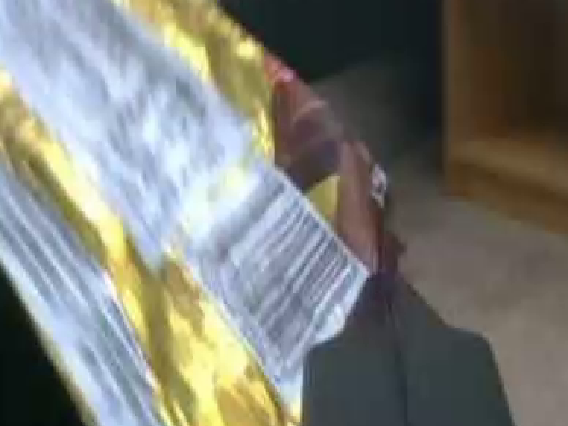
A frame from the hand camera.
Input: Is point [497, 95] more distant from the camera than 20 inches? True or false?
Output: True
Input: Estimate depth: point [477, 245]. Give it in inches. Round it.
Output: 42
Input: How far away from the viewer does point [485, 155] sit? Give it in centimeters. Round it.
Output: 116
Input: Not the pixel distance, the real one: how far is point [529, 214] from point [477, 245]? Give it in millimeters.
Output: 105
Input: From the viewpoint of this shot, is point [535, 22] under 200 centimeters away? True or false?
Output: True
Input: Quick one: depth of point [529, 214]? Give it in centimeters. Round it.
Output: 110
